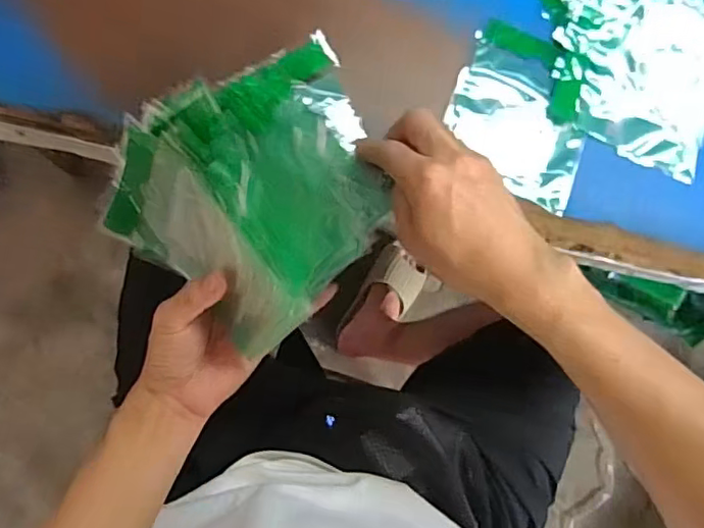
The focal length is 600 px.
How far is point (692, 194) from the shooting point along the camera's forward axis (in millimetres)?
482

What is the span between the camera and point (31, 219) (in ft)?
3.52

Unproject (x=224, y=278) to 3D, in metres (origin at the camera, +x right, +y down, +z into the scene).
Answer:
(-0.084, 0.010, 0.395)

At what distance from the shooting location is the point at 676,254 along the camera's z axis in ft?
1.54

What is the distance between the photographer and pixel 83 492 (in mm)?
414

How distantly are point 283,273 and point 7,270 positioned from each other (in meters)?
0.91

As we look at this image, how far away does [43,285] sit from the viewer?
1.08 meters

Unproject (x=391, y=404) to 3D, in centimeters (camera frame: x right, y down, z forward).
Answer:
(4.2, 15.0, 63.9)

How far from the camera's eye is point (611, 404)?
0.36 metres

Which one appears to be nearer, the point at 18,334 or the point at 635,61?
the point at 635,61

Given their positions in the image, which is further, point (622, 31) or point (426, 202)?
point (622, 31)

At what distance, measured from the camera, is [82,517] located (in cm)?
40.9

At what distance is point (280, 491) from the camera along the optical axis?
47.5 cm

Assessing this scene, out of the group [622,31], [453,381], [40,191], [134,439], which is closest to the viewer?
[134,439]

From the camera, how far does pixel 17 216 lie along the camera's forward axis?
3.523 feet

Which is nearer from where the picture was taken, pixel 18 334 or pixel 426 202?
pixel 426 202

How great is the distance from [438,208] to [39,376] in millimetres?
997

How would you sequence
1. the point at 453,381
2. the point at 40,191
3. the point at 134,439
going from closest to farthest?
1. the point at 134,439
2. the point at 453,381
3. the point at 40,191

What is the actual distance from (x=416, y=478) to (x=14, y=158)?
3.008 ft

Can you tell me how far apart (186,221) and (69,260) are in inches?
30.53

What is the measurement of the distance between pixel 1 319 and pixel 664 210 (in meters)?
1.08

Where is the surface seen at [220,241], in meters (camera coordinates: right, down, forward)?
(-0.086, -0.015, 0.394)

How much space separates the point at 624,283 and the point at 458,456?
0.44m
